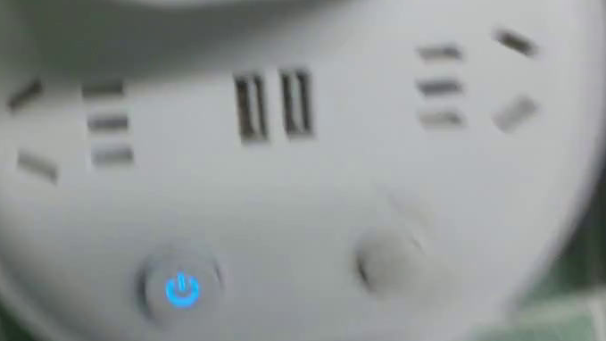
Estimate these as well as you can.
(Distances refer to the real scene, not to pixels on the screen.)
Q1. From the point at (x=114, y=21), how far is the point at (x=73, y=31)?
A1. 0.3 inches

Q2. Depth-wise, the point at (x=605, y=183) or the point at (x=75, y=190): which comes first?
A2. The point at (x=75, y=190)

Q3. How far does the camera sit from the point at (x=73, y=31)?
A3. 5.7 inches

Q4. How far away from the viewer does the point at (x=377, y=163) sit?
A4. 6.3 inches

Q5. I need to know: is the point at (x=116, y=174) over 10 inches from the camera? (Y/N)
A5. N

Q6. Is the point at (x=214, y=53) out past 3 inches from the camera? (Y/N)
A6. Y

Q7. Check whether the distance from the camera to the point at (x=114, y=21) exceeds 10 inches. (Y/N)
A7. N

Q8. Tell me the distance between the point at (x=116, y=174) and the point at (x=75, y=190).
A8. 0.3 inches

